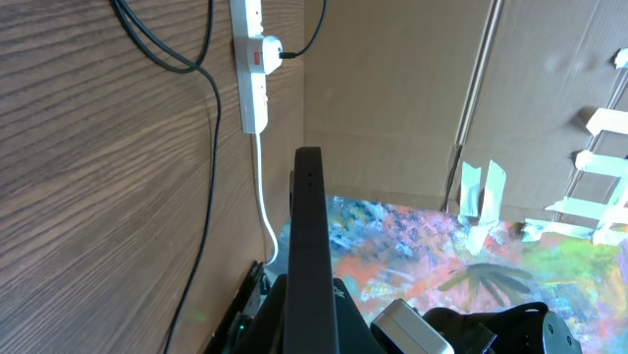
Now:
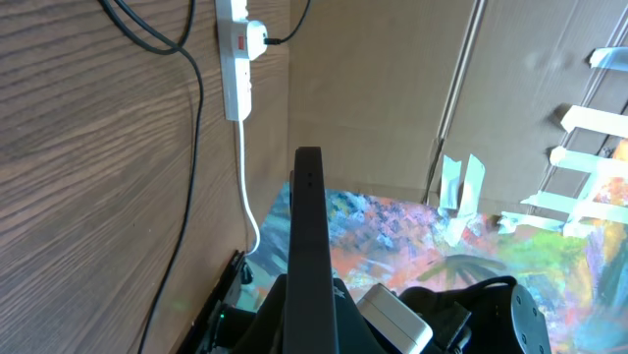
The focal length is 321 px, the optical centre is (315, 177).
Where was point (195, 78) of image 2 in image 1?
[213, 94]
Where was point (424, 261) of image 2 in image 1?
[445, 270]
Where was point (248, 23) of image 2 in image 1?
[264, 38]
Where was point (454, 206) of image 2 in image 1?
[475, 214]
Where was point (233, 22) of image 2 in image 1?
[248, 38]
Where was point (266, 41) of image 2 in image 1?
[281, 55]
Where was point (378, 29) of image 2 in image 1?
[392, 37]
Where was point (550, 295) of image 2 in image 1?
[582, 306]
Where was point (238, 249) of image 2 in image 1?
[257, 260]
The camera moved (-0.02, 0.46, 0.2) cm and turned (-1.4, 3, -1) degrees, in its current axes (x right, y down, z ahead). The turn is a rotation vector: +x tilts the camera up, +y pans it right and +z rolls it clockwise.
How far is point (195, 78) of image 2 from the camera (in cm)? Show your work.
In image 1: (213, 94)
Lens distortion: small
Corrected for the turn = (213, 94) rotated by (1.4, -3, 1) degrees = (195, 82)
Shift in y = 82 - 78 = 4 px, too small to triangulate
Estimated depth ≈ 41.0 cm
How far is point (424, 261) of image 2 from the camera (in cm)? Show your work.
In image 1: (445, 270)
Lens distortion: small
Corrected for the turn = (445, 270) rotated by (1.4, -3, 1) degrees = (424, 262)
Shift in y = 262 - 261 = 1 px, too small to triangulate
Estimated depth ≈ 106.5 cm
